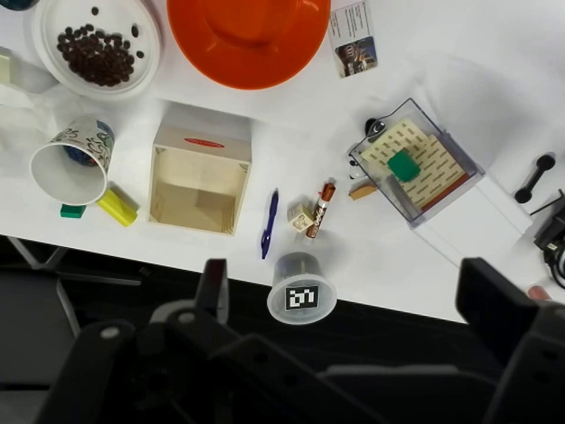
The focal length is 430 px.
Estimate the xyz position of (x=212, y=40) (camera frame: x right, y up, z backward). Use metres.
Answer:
(-0.085, 0.206, -0.516)

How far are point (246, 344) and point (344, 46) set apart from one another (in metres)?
0.510

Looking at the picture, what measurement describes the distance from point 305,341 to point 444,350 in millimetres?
677

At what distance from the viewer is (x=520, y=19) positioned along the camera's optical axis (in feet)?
1.749

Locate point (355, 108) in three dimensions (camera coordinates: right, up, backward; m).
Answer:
(0.099, 0.141, -0.594)

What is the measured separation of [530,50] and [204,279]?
58.1 cm

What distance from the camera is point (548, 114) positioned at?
612 millimetres

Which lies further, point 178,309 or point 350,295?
point 350,295

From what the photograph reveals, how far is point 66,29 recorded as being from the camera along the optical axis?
0.511 metres

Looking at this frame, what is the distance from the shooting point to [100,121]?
1.880 feet

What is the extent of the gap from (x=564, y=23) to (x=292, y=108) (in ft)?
1.121

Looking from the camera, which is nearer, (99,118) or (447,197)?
(447,197)

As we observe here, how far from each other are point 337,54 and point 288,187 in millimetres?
215

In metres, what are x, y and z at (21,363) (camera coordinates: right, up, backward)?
(-0.784, -0.455, -1.256)

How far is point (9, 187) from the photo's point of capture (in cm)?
64.0

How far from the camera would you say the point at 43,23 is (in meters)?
0.502

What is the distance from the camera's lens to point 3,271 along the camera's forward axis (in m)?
1.080

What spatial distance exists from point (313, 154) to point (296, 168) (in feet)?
0.111

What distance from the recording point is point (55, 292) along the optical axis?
1097mm

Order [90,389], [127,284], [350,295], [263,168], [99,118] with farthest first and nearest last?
[127,284] > [350,295] > [263,168] > [99,118] > [90,389]

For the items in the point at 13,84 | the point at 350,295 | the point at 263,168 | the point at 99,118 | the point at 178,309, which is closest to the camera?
the point at 178,309

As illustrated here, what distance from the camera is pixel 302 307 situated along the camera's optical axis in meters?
0.731

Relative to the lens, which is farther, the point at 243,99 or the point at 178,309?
the point at 243,99
